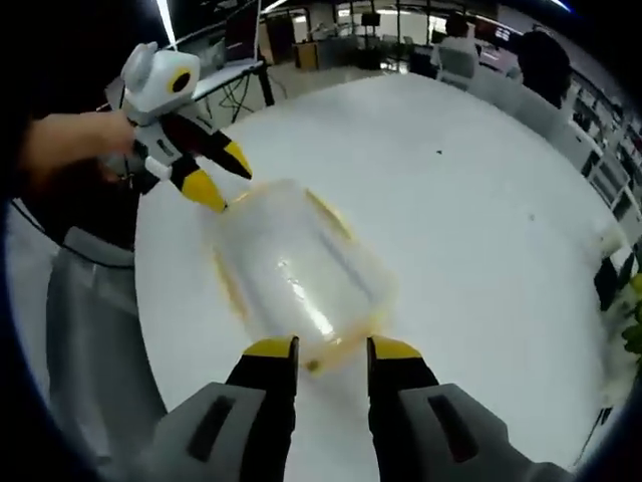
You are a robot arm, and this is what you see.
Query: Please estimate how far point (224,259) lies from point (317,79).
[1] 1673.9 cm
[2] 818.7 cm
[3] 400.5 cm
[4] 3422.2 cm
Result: [3]
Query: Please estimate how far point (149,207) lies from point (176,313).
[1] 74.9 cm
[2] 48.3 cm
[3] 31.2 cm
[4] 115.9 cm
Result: [3]
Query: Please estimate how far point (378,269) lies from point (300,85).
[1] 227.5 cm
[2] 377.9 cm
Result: [2]
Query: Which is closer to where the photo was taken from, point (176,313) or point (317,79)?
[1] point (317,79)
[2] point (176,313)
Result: [2]
